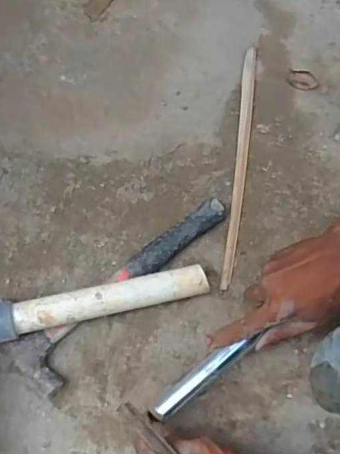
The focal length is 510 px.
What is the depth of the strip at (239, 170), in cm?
59.9
